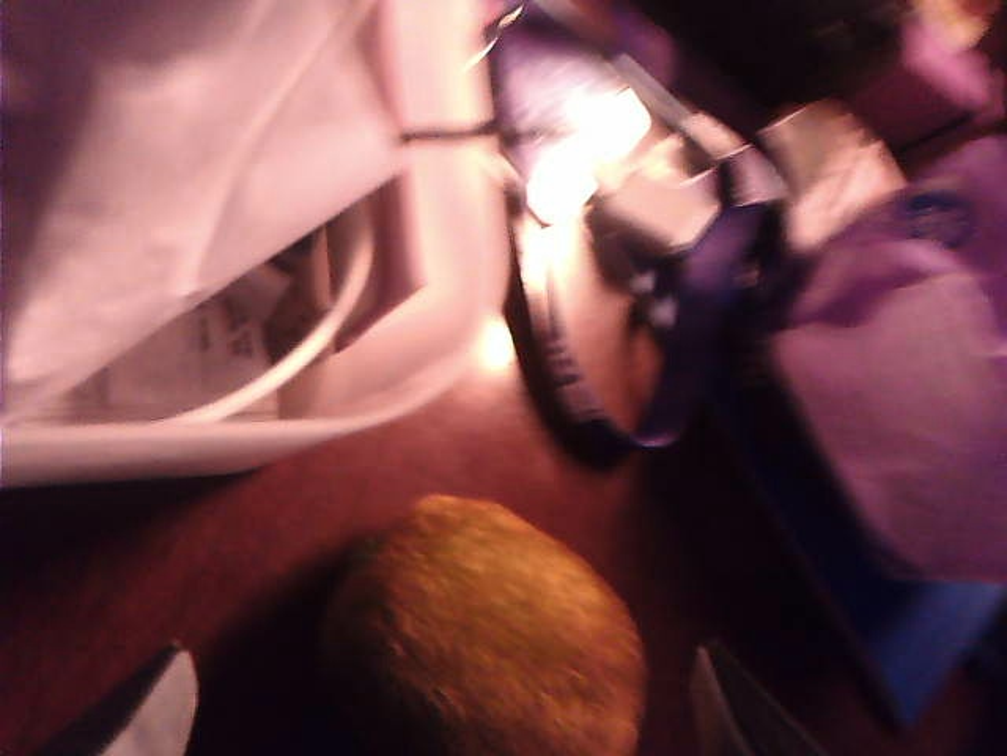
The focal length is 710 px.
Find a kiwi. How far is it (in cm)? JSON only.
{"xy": [477, 638], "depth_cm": 12.9}
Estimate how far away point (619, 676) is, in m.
0.138
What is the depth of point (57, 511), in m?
0.144
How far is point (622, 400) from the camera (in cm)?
22.2
